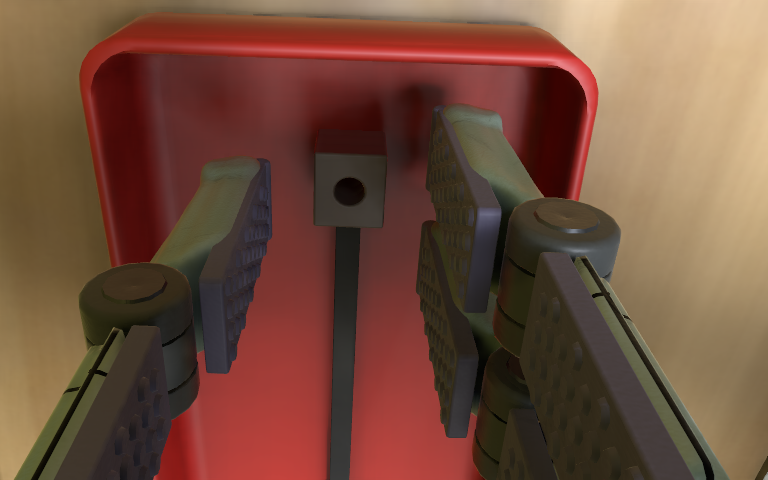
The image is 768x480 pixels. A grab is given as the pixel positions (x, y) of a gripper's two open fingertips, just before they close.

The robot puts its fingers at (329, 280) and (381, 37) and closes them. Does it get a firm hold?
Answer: No

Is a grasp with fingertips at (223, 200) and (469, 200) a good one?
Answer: Yes

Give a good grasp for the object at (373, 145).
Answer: [[265, 167], [430, 169]]

